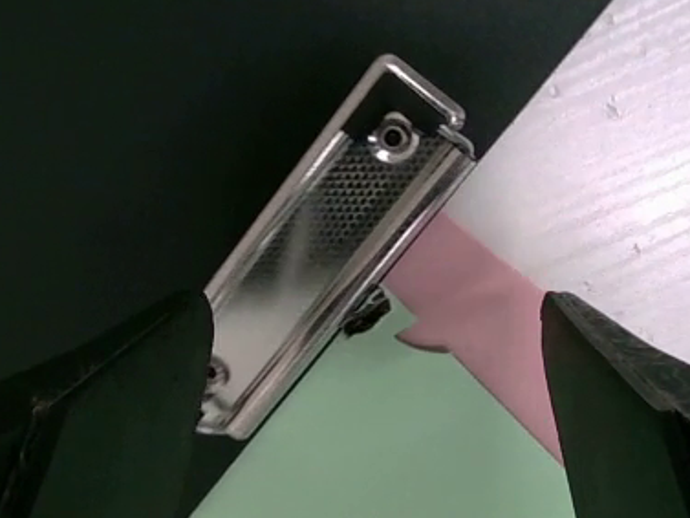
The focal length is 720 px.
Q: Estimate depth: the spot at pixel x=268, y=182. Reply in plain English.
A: I'd say 6.2 inches.
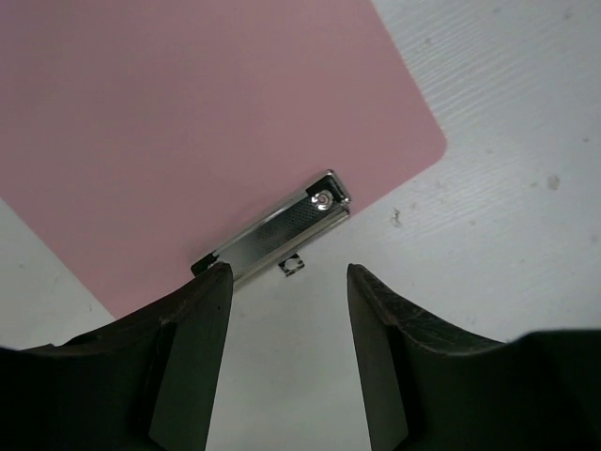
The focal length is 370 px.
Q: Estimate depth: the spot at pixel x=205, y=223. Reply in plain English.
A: I'd say 8.2 inches.
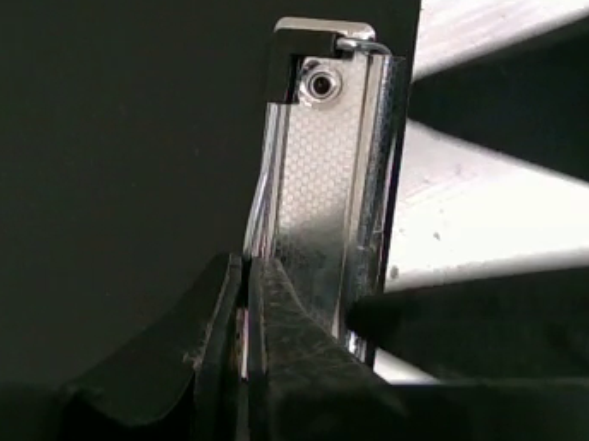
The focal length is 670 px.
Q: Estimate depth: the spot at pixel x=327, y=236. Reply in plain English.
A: I'd say 5.6 inches.
